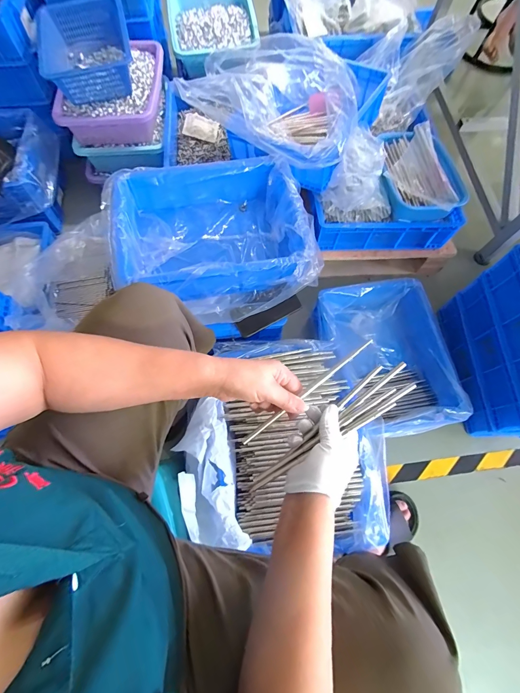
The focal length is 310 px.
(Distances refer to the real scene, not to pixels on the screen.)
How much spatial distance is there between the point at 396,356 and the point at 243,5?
134.0cm

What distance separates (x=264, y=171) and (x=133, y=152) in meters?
0.492

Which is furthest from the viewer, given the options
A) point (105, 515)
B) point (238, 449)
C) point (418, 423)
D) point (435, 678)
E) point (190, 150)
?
point (190, 150)

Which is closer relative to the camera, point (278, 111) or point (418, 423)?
point (418, 423)

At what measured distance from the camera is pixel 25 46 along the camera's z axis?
0.866 m

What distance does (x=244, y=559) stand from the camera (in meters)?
0.462

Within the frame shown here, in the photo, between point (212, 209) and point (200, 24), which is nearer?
point (212, 209)

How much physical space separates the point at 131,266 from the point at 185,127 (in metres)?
0.681

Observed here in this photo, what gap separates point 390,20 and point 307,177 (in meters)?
0.617

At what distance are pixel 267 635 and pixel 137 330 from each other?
0.355 meters

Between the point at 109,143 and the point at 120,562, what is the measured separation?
1.143 meters

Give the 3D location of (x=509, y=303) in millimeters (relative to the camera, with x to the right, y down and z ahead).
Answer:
(588, -101, 733)

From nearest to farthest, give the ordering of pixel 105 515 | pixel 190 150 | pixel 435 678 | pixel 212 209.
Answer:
pixel 105 515 < pixel 435 678 < pixel 212 209 < pixel 190 150

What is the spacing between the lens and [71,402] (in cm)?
34.4

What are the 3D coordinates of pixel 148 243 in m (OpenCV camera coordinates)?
(-0.283, -0.262, 0.792)

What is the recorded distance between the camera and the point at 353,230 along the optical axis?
2.837 ft

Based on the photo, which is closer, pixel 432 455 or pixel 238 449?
pixel 238 449

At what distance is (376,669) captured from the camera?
1.038 feet

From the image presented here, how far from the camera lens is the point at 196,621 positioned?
0.365m

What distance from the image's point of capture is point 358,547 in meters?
0.566

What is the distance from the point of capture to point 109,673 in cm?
17.7

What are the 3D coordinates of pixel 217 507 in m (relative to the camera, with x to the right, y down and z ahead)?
(-0.077, 0.290, 0.560)

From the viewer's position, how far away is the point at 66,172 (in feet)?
3.686
